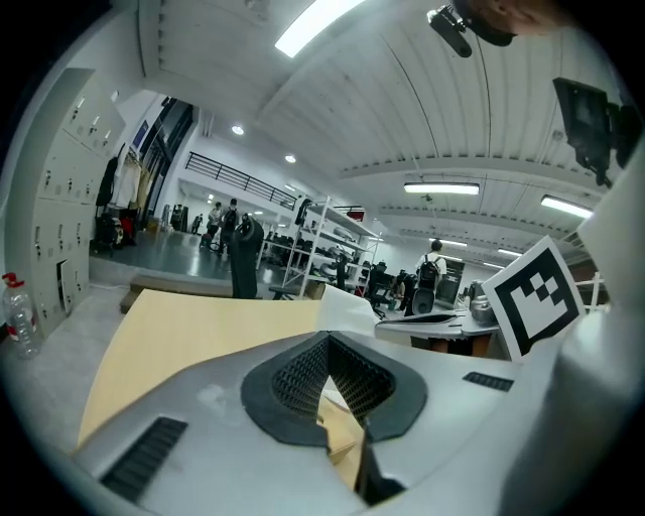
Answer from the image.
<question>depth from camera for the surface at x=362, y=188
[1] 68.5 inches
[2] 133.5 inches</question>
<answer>[2]</answer>
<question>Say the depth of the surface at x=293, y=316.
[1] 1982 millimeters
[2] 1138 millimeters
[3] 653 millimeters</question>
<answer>[3]</answer>
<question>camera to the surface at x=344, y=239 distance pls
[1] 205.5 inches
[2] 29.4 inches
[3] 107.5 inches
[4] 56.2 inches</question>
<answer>[3]</answer>
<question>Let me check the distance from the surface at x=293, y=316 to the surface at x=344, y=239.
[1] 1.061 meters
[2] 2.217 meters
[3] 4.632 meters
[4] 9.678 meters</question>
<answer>[2]</answer>
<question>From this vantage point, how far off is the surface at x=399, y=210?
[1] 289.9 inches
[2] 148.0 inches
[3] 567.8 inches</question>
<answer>[2]</answer>
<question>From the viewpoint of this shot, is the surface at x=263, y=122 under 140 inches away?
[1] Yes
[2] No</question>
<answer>[1]</answer>
